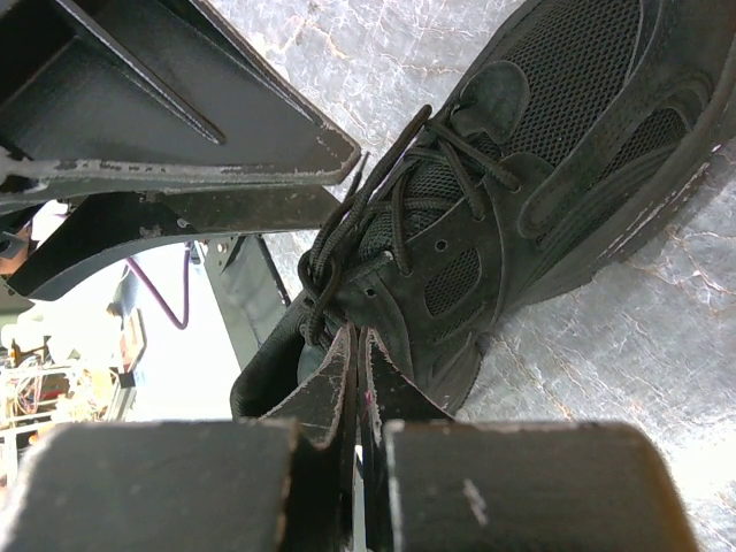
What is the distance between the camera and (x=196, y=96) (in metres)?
0.117

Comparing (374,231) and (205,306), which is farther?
(205,306)

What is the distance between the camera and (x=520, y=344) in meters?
0.233

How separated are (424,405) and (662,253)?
151mm

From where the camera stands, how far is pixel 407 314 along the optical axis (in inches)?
6.64

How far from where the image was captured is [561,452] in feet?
0.109

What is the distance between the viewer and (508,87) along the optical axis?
0.151m

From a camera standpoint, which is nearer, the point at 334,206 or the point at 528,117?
the point at 528,117

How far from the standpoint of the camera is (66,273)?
0.163 metres

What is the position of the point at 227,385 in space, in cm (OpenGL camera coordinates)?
(-15.5, -12.1, -50.2)

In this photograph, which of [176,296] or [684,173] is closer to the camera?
[684,173]

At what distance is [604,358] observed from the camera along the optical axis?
0.661 ft

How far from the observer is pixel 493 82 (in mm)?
155

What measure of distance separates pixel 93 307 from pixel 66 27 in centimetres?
88.6

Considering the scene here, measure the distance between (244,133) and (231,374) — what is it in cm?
41.6

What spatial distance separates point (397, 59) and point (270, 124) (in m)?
0.208

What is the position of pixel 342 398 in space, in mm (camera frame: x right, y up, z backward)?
(-5, -24, -89)
